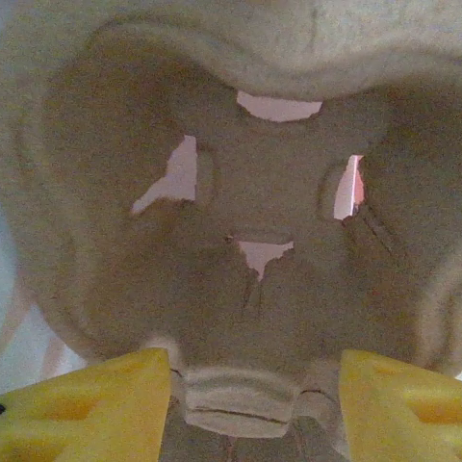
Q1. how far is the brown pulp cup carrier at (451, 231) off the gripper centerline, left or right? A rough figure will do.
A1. Estimate: 0.04 meters to the right.

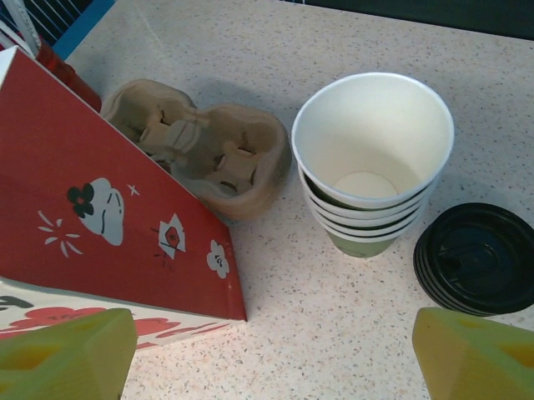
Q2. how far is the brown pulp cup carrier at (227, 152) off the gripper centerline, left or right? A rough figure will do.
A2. Estimate: 0.05 meters to the left.

